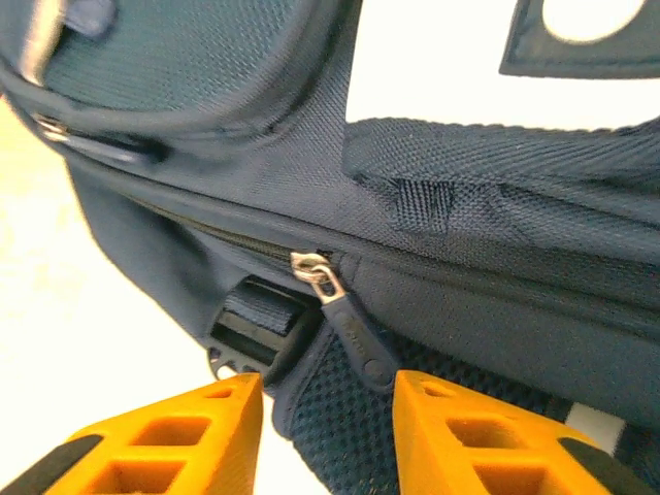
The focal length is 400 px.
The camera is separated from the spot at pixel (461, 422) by 0.071 m.
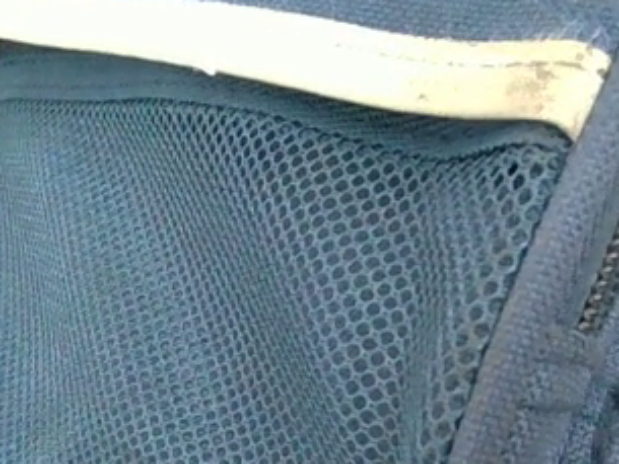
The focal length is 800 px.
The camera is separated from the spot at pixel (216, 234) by 0.128 m.
